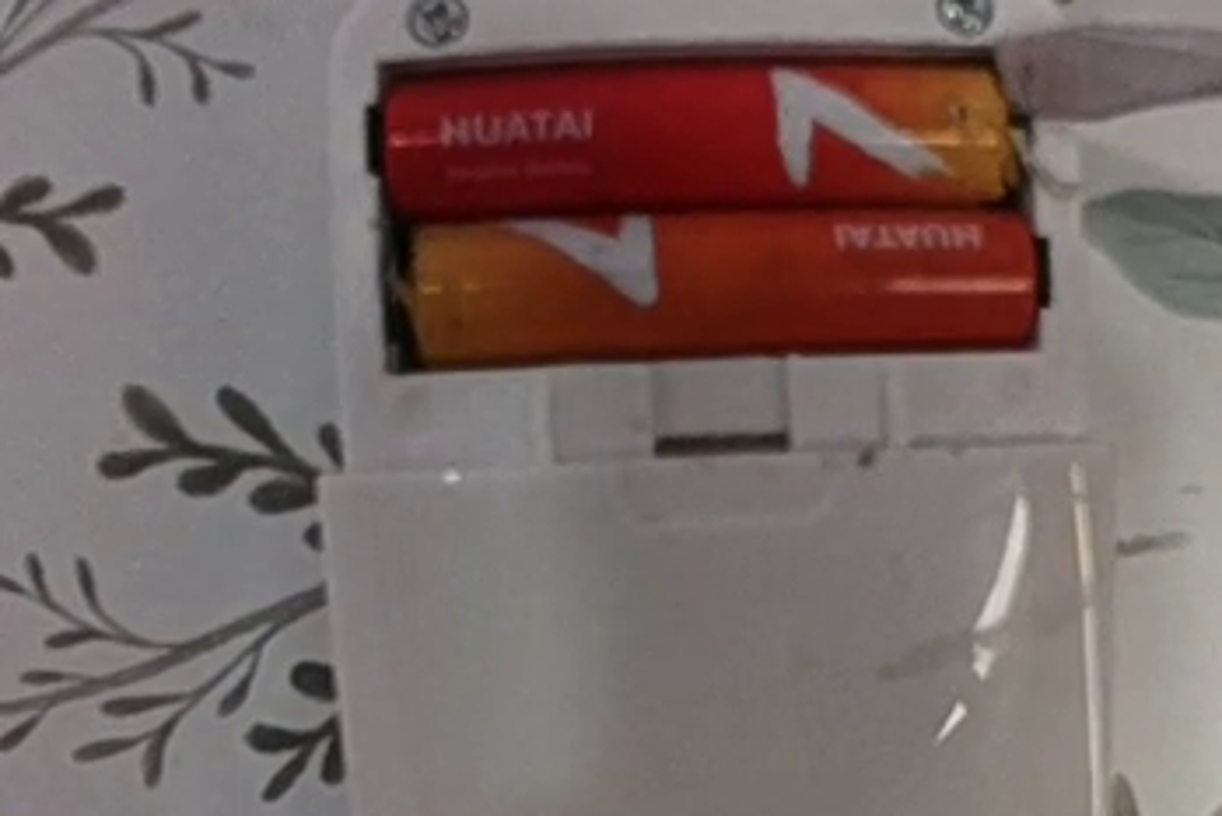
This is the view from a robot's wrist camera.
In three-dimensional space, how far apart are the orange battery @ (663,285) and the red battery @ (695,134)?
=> 0.010 m.
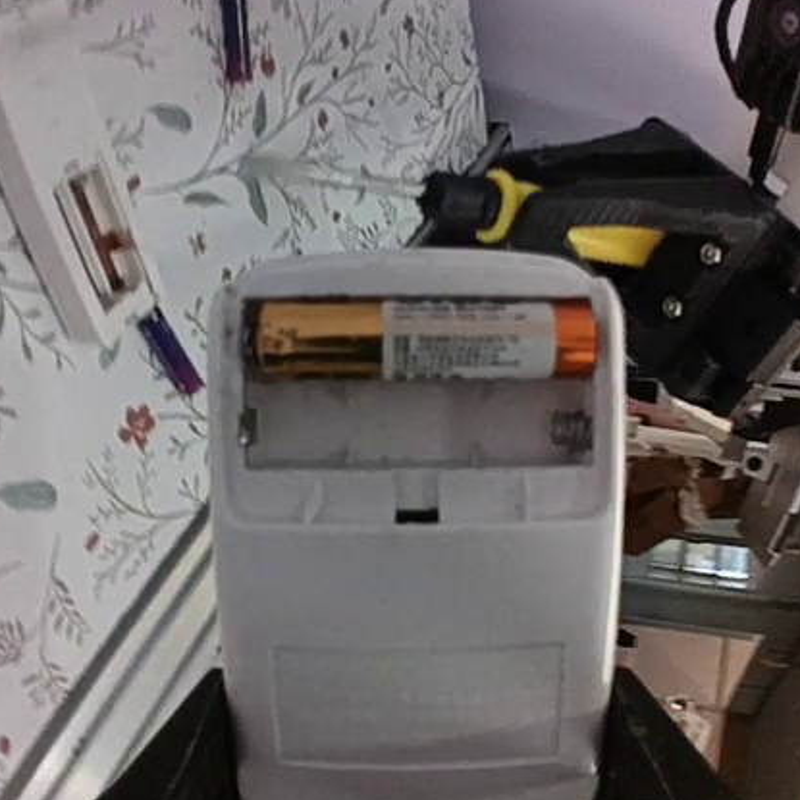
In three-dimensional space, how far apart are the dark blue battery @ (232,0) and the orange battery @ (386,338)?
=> 0.247 m.
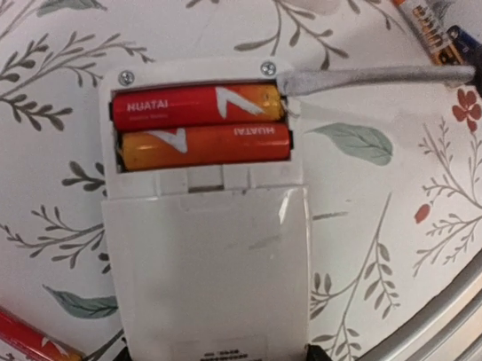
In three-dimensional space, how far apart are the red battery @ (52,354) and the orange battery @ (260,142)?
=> 0.100 m.
